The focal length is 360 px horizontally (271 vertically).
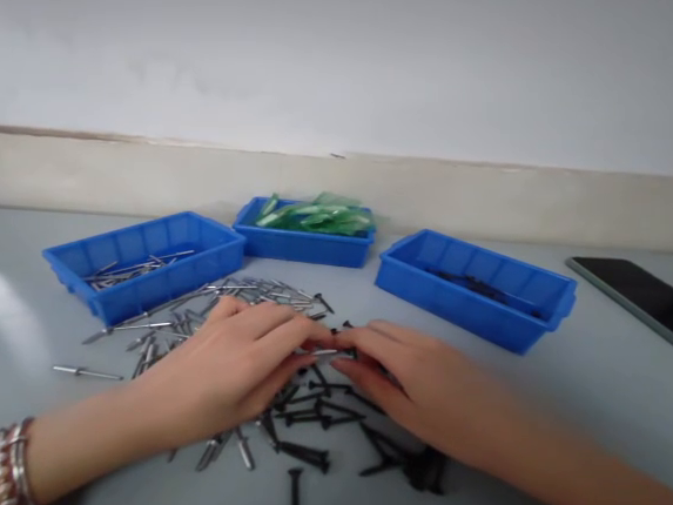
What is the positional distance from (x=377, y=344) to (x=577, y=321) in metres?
0.264

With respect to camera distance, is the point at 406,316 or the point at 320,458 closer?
the point at 320,458

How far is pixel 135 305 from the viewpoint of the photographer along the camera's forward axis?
0.927 feet

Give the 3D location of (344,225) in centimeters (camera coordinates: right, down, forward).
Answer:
(0.8, -3.9, 38.1)

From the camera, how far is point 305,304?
1.087 ft

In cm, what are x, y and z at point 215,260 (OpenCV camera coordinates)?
(-11.1, 1.0, 32.3)

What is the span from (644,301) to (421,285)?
0.472 metres

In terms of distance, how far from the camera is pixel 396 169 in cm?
43.1

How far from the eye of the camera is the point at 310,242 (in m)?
0.371

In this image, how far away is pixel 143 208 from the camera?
445 mm

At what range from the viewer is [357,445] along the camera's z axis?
235 mm

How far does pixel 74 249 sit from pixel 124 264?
0.055 meters

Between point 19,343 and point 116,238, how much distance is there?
43.0 cm

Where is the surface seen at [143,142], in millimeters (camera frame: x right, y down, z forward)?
(-227, -169, 384)

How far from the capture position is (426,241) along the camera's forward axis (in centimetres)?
40.7

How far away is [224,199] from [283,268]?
0.499 ft

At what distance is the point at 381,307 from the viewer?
34.8 cm

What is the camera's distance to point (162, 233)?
355 mm

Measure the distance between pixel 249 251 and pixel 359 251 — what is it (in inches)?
4.60
